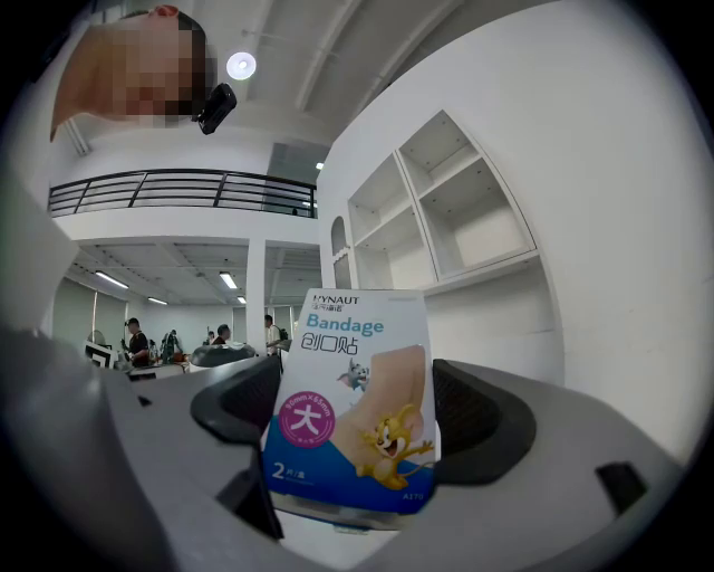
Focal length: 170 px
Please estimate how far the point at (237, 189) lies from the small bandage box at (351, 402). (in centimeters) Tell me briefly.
Straight line: 334.3 cm.

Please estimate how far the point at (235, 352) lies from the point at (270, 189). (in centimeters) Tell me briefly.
Straight line: 263.2 cm.

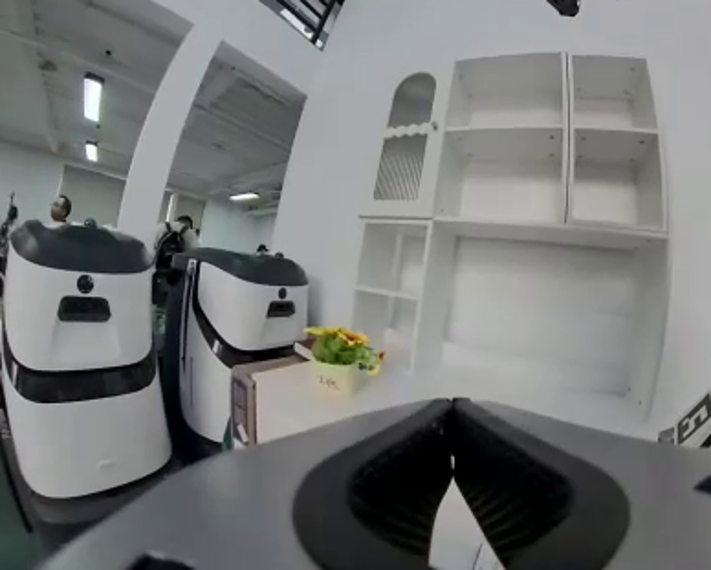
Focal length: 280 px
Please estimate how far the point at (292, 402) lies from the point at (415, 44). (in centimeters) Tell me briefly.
Straight line: 190.5 cm.

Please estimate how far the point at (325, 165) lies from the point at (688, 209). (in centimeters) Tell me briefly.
Straight line: 189.5 cm.

